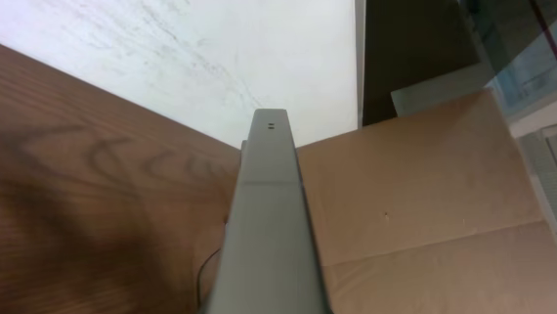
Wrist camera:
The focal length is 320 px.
Q1. Camera-to-cardboard box @ [424, 209] range?
A1. 100.4 cm

Q2. Camera-to-point [224, 86] range?
A2. 53.1 cm

Q3. Camera-to-point [174, 25] range?
A3. 35.6 cm

Q4. Camera-to-point [161, 78] range?
A4. 45.5 cm

Q5. Camera-to-point [132, 13] range?
A5. 32.1 cm

Q6. Camera-to-point [462, 193] range?
A6. 98.0 cm

